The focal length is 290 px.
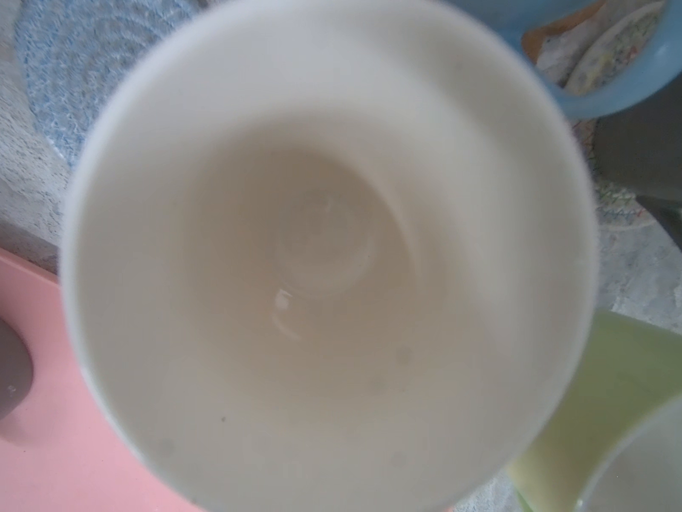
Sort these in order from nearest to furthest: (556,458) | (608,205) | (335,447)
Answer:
(335,447) → (556,458) → (608,205)

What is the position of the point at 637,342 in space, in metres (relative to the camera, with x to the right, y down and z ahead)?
(0.097, 0.027, 0.102)

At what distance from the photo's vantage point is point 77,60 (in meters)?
0.138

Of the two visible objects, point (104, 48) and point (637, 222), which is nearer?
point (104, 48)

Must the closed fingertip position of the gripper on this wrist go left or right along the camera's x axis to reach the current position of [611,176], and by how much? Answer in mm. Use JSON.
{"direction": "right", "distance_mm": 156}

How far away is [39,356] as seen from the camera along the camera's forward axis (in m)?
0.163

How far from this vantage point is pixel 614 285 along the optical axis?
20.3cm

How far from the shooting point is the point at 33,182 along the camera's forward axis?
0.149 meters

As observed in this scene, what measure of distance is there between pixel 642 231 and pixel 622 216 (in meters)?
0.024

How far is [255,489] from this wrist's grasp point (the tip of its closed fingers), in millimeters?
42

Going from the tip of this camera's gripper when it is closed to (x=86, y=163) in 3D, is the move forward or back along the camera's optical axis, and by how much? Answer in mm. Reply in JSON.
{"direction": "back", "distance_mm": 54}

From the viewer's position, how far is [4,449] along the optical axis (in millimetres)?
171

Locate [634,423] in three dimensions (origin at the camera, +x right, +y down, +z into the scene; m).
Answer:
(0.079, 0.042, 0.081)

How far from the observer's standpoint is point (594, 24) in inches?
6.69

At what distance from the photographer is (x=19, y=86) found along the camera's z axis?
141 millimetres

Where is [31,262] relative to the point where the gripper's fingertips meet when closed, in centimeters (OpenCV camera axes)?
(-17.5, -5.4, 6.5)

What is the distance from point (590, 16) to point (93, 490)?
41.1cm

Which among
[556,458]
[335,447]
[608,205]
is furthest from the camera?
[608,205]

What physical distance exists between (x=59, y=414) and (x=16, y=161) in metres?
0.151

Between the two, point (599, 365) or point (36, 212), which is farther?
point (36, 212)

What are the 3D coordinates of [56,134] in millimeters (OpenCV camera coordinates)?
(-148, -59, 142)

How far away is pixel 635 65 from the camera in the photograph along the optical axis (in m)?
0.082

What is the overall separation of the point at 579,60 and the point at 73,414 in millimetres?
364

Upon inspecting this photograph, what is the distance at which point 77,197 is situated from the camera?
1.45 inches

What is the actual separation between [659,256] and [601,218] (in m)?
0.055
